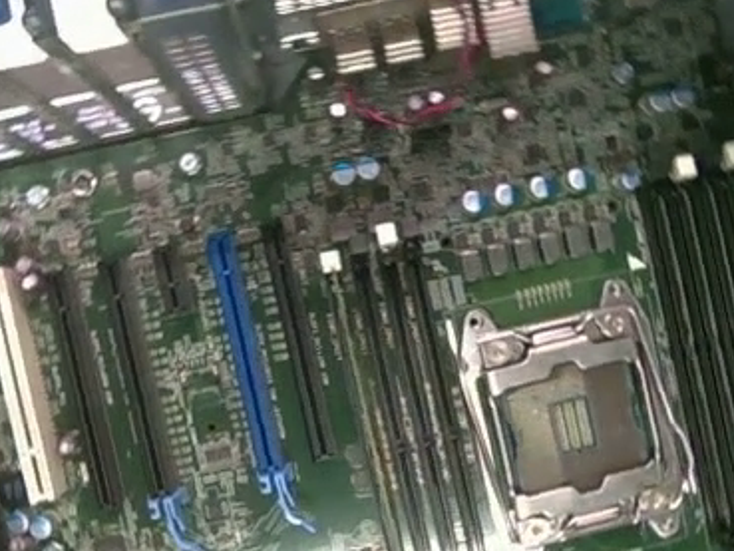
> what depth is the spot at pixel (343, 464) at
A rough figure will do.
Approx. 298 mm
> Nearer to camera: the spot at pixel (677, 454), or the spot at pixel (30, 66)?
The spot at pixel (30, 66)
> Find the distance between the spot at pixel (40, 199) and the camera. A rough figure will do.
Approx. 297 mm
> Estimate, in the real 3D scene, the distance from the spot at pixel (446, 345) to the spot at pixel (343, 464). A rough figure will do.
Approx. 60 mm
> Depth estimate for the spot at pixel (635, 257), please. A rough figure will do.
Approx. 305 mm
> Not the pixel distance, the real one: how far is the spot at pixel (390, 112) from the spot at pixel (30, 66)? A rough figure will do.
Approx. 136 mm
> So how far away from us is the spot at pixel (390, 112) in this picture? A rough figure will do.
Approx. 303 mm
